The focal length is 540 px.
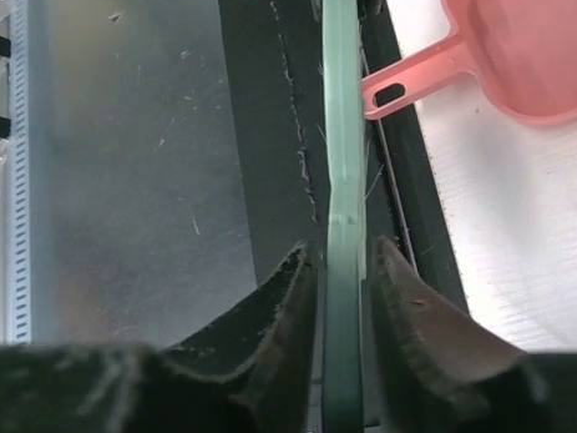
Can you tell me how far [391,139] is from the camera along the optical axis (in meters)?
0.385

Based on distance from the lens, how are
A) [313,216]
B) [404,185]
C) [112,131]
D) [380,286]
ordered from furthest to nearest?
[112,131], [313,216], [404,185], [380,286]

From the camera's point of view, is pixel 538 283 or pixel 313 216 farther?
pixel 313 216

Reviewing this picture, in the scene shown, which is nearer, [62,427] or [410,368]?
[62,427]

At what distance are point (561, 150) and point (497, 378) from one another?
0.316 meters

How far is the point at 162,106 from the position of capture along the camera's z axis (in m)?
0.542

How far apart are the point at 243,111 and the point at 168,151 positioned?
0.099 metres

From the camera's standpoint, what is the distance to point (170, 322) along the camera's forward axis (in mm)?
492

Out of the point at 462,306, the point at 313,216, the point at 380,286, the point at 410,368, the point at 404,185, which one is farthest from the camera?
the point at 313,216

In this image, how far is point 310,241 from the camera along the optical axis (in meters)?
0.408

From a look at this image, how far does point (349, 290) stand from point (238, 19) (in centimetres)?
42.0

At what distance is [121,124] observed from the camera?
1.908 feet

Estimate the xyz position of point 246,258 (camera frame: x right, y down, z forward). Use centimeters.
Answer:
(-3.5, 3.3, 44.7)

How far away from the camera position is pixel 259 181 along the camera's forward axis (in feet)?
1.473

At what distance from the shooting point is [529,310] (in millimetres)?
306

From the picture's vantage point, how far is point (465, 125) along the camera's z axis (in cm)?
34.4

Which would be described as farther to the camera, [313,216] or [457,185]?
[313,216]

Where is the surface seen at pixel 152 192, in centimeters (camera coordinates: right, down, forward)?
(-13.2, -2.5, 53.4)

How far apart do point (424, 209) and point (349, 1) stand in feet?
0.746

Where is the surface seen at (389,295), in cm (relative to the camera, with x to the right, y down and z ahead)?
(1.9, 1.5, 10.0)

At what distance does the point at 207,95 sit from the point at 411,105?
211mm

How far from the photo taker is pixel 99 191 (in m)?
0.588

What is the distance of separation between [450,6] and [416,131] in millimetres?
86
